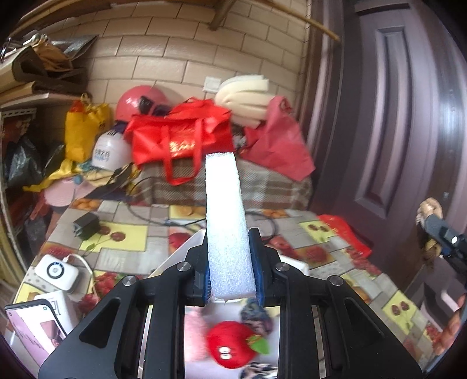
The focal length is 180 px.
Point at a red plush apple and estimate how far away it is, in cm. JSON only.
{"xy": [233, 344], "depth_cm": 14.5}
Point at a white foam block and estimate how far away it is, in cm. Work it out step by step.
Pixel: (224, 221)
Edge pixels: (206, 228), (246, 224)
Apparent size = √((246 − 206)² + (228 − 224)²) = 40 px
Real size ≈ 2.2 cm
Depth = focal length × real size / apparent size = 180 × 2.2 / 40 = 9.9 cm
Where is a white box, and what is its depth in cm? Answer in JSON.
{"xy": [178, 256], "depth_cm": 30.0}
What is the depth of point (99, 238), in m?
0.317
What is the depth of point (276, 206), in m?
0.723
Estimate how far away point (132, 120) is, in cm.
51.8
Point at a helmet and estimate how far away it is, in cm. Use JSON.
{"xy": [137, 102], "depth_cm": 55.9}
